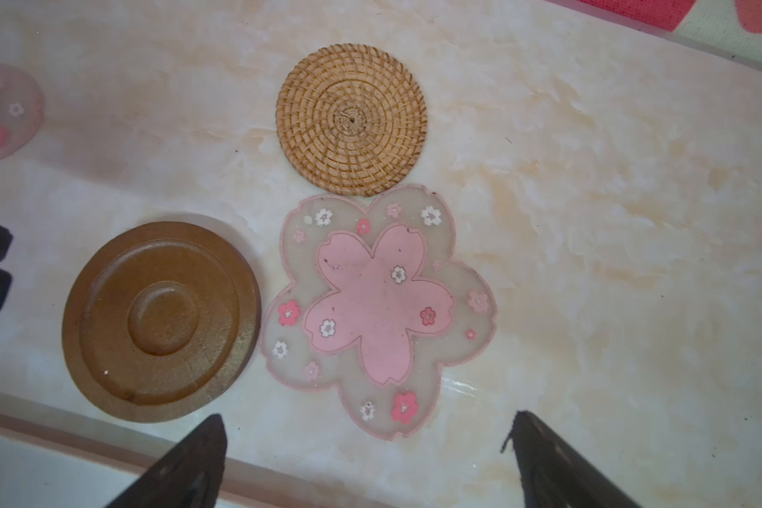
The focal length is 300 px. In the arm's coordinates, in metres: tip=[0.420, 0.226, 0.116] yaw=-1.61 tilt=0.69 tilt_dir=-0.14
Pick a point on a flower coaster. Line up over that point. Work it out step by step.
Flower coaster: pixel (384, 312)
Spot straight below the gripper: (354, 384)
Offset right in the image ~ 0.018 m
Offset up in the image ~ 0.043 m
Image right, in the arm's axes = (cos(yaw), sin(yaw)) = (cos(-1.61), sin(-1.61)) = (-0.039, -0.999)
Image up, in the arm's axes = (-sin(yaw), cos(yaw)) = (0.999, -0.039)
Move = offset right * image right + offset up * image up = 0.018 * (-0.039, -0.999) + 0.043 * (0.999, -0.039) = (0.042, -0.020) m
Goal = tip + move = (0.420, 0.226) + (0.042, -0.020) = (0.462, 0.206) m
Length of the move = sqrt(0.042**2 + (-0.020)**2) = 0.047 m
Lined up before the move (within 0.02 m)? 0.047 >= 0.02, so no
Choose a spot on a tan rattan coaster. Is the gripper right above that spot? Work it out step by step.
Tan rattan coaster: pixel (351, 115)
Spot straight below the gripper: (354, 384)
Offset right in the image ~ -0.006 m
Offset up in the image ~ 0.173 m
Image right, in the arm's axes = (cos(yaw), sin(yaw)) = (cos(-1.61), sin(-1.61)) = (-0.039, -0.999)
Image up, in the arm's axes = (-sin(yaw), cos(yaw)) = (0.999, -0.039)
Move = offset right * image right + offset up * image up = -0.006 * (-0.039, -0.999) + 0.173 * (0.999, -0.039) = (0.173, -0.001) m
Goal = tip + move = (0.420, 0.226) + (0.173, -0.001) = (0.593, 0.225) m
Length of the move = sqrt(0.173**2 + (-0.001)**2) = 0.173 m
Lined up (within 0.02 m)? 0.173 >= 0.02, so no
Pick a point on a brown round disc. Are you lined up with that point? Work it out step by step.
Brown round disc: pixel (162, 308)
Spot straight below the gripper: (354, 384)
Offset right in the image ~ -0.120 m
Offset up in the image ~ 0.043 m
Image right, in the arm's axes = (cos(yaw), sin(yaw)) = (cos(-1.61), sin(-1.61)) = (-0.039, -0.999)
Image up, in the arm's axes = (-sin(yaw), cos(yaw)) = (0.999, -0.039)
Move = offset right * image right + offset up * image up = -0.120 * (-0.039, -0.999) + 0.043 * (0.999, -0.039) = (0.048, 0.118) m
Goal = tip + move = (0.420, 0.226) + (0.048, 0.118) = (0.468, 0.344) m
Length of the move = sqrt(0.048**2 + 0.118**2) = 0.127 m
Lined up (within 0.02 m)? 0.127 >= 0.02, so no
